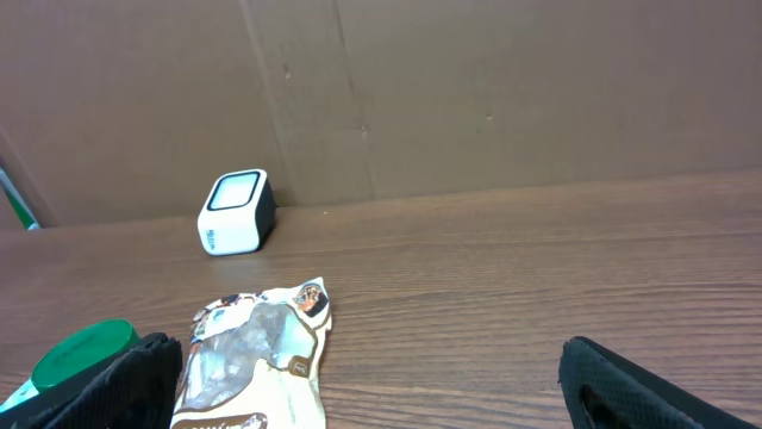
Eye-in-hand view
<question>How far ahead of your fingertips is the snack bag seen at (257, 340), counting only the way the gripper faces? [cm]</question>
<answer>19.4 centimeters</answer>
<question>how far sideways is the green-lidded jar seen at (107, 337) from the tool tip
[cm]</question>
<answer>20.8 centimeters left</answer>
<question>Along the direction of approach, how far does the green-lidded jar seen at (107, 337) lie ahead of the tips? [cm]</question>
<answer>15.4 centimeters</answer>
<question>lateral offset of the snack bag seen at (257, 340) from the gripper fingers? [cm]</question>
<answer>10.9 centimeters left</answer>
